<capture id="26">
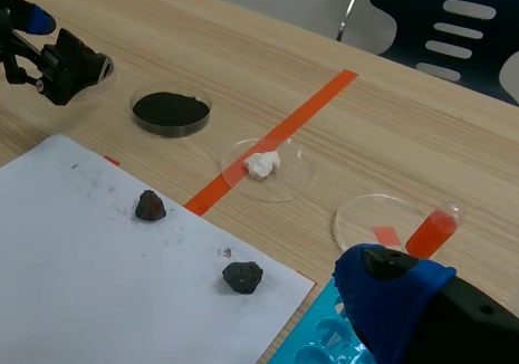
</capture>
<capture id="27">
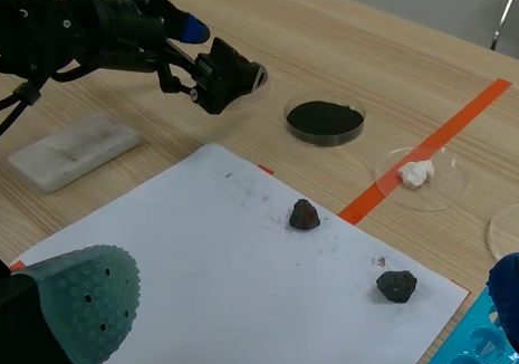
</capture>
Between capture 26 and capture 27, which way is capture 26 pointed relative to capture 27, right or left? Right
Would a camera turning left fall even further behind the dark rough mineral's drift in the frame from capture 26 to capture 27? Yes
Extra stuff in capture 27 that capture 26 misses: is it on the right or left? Left
